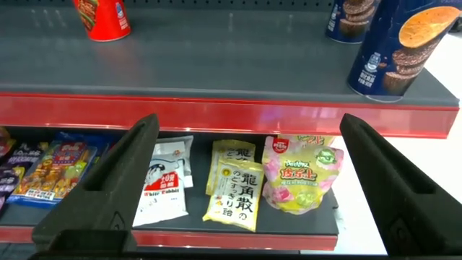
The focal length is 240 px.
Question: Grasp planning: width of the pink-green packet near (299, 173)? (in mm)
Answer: 163

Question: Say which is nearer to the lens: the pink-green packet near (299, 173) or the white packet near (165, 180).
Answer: pink-green packet

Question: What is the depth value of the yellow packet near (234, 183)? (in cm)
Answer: 64.2

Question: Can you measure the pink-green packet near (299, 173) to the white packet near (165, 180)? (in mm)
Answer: 342

